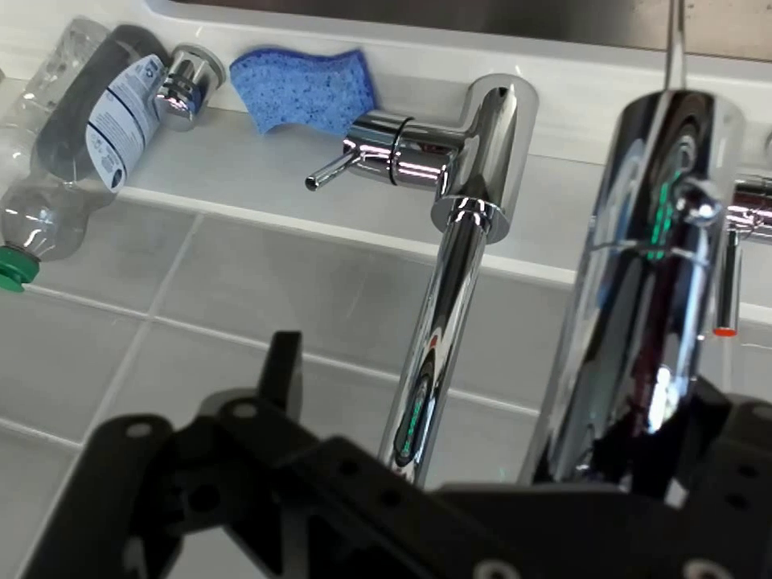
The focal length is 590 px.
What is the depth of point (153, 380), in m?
0.426
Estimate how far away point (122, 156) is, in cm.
46.0
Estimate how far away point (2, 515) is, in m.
0.391
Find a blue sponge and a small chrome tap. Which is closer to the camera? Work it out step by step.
Blue sponge: at (297, 87), depth ≈ 45.9 cm
Small chrome tap: at (458, 162), depth ≈ 39.1 cm
Comparison: 39.1 < 45.9
Closer to the camera: small chrome tap
